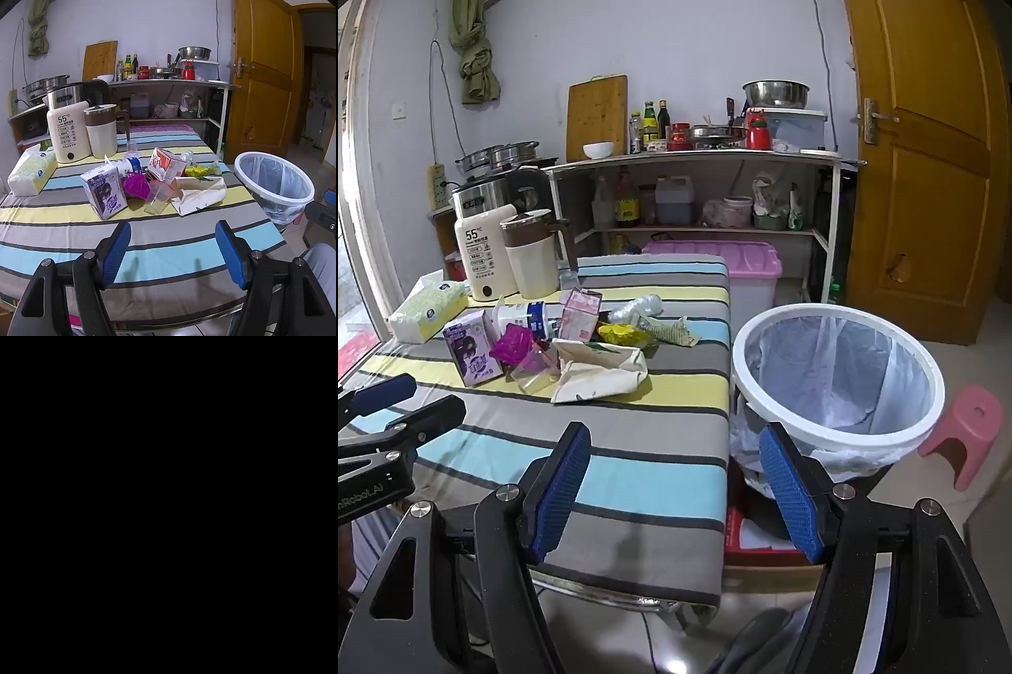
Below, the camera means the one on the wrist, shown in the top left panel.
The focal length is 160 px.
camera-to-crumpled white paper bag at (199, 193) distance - 25.6 cm.
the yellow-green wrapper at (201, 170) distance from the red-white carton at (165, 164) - 6.9 cm.
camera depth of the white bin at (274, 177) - 44.5 cm.
